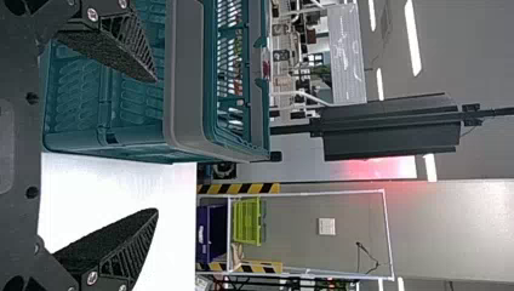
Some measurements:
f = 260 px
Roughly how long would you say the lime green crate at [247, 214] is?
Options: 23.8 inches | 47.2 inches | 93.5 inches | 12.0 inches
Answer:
12.0 inches
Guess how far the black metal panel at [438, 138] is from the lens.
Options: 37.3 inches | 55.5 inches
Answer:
55.5 inches
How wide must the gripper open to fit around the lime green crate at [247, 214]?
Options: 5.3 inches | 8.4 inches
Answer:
8.4 inches
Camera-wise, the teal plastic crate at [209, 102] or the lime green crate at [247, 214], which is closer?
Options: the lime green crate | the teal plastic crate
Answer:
the teal plastic crate
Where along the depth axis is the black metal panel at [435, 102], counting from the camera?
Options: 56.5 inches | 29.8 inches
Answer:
56.5 inches
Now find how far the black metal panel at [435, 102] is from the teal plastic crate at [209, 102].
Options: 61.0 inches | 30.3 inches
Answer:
61.0 inches
